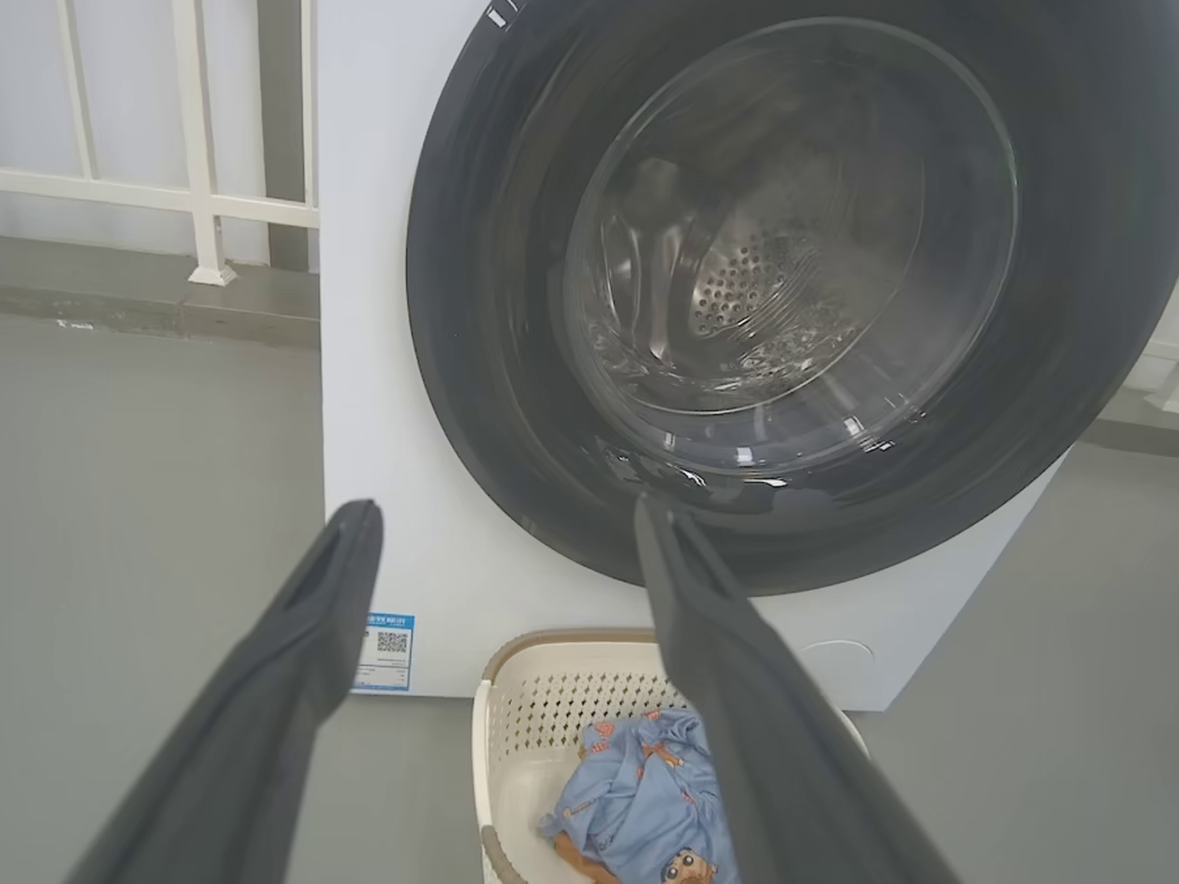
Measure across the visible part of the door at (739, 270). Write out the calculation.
Actual size: about 45.1 cm
Opposite edges: (406, 270), (1178, 270)
Size in the image = 1178 - 406 = 772 px
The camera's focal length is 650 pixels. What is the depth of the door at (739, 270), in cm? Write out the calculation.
Depth = focal length * actual size / size in the image = 650 * 45.1 / 772 = 38.0 cm
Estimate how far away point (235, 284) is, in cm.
102.3
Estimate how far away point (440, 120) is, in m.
0.323
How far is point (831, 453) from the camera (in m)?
0.482
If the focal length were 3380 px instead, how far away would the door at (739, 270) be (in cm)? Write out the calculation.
Depth = focal length * actual size / size in the image = 3380 * 45.1 / 772 = 197.5 cm
